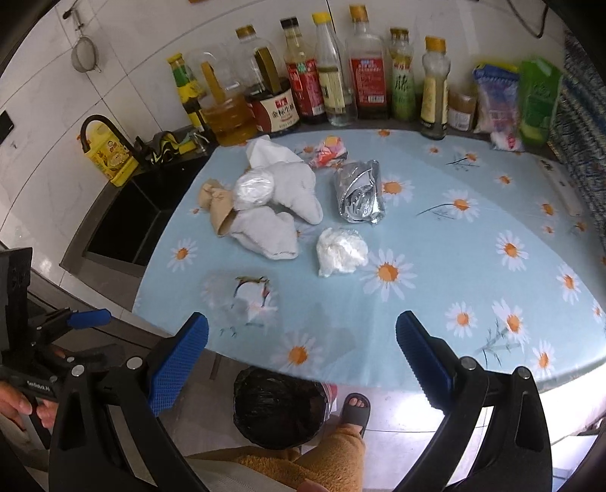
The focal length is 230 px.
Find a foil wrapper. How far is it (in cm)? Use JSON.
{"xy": [356, 180], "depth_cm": 25.9}
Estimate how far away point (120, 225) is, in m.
0.601
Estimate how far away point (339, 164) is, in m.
0.363
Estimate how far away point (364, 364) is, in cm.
20.5
